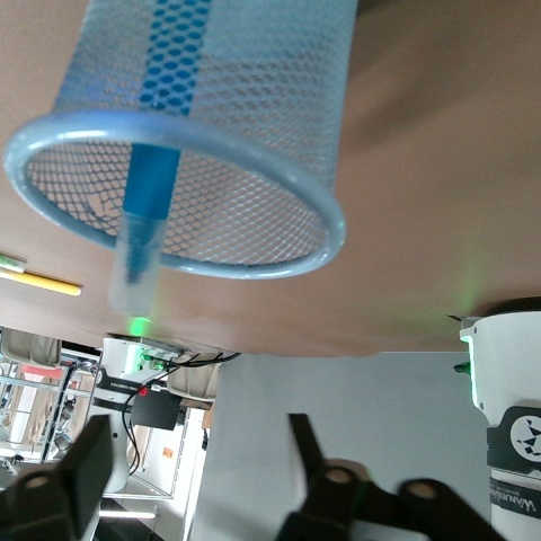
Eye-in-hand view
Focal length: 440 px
**How far laterally do the gripper fingers have to travel to be aligned with the blue cup located at 248,68, in cm? Just the number. Positive means right.**
+1.5

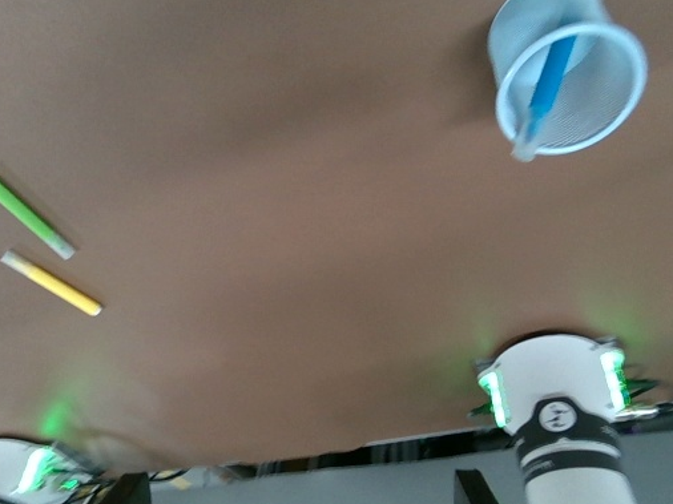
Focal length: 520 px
**How far laterally do the gripper fingers have to travel to be aligned with the blue marker located at 545,89, in cm? Just the number. Use signs: + is right.**
+15.9

